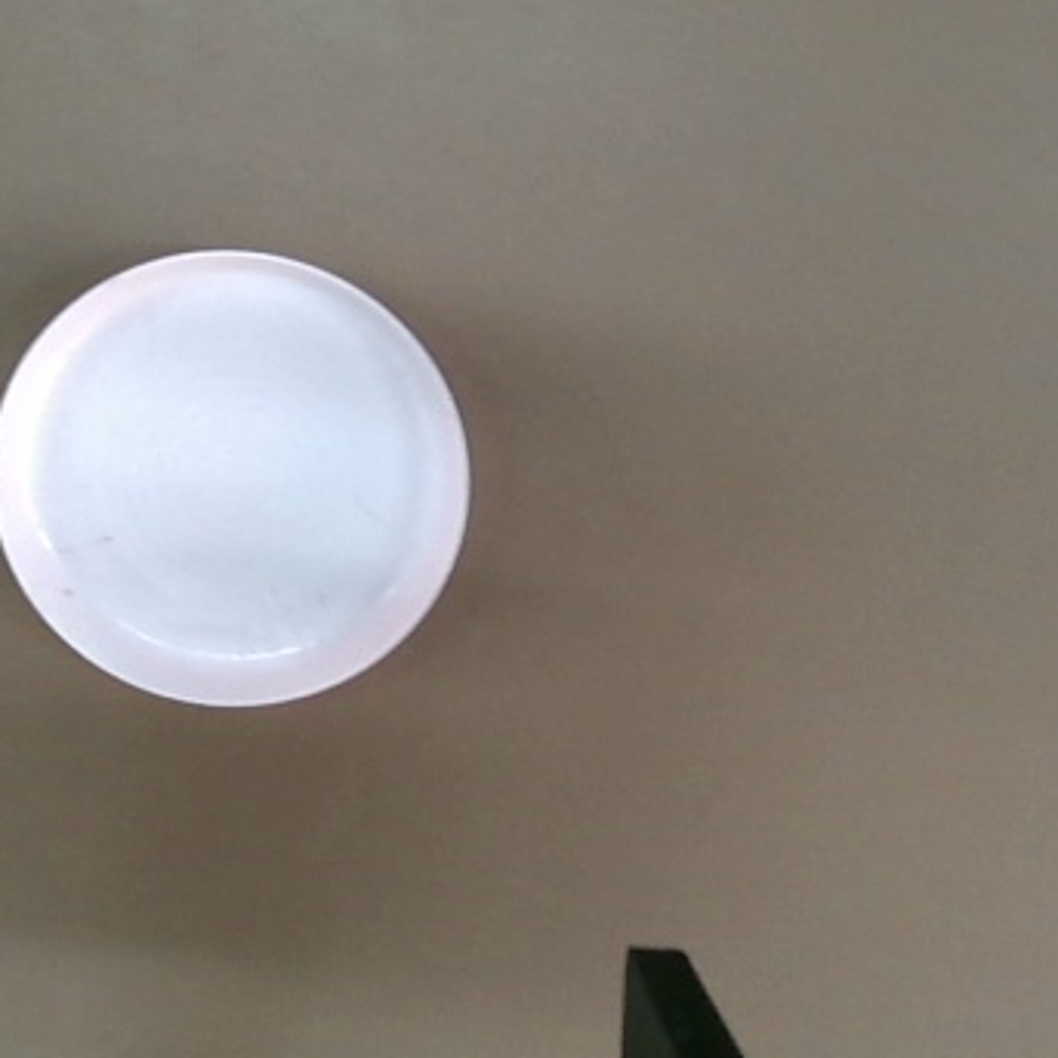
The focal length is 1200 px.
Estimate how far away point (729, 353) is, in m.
0.475
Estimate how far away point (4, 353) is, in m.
0.464
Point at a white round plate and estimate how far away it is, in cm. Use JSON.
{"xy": [235, 467], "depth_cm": 47.9}
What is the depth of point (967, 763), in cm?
53.8
